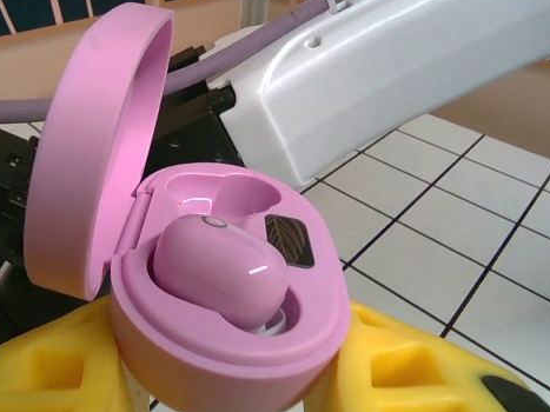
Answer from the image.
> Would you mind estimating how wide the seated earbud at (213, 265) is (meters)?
around 0.013m
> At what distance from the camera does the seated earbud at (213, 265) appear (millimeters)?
around 68mm
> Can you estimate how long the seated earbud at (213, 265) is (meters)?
around 0.021m
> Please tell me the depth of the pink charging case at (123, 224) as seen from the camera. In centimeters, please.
around 8.8cm
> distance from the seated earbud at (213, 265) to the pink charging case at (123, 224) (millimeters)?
around 27mm
